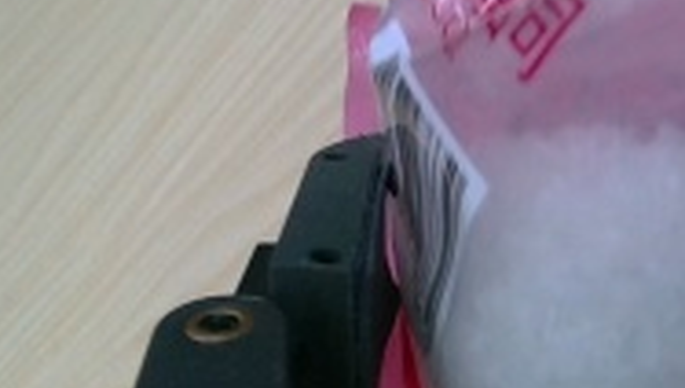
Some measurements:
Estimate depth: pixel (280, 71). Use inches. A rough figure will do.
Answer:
10 in, roughly.
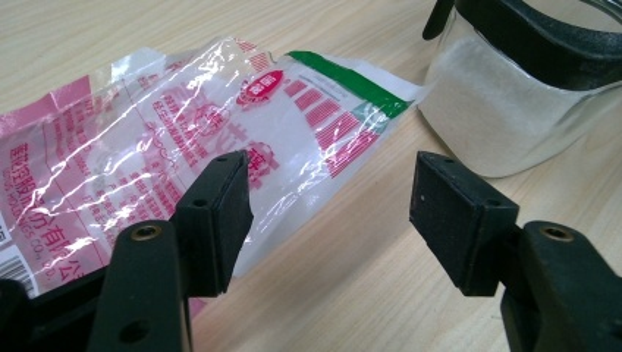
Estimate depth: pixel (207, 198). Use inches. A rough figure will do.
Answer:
3 in, roughly.
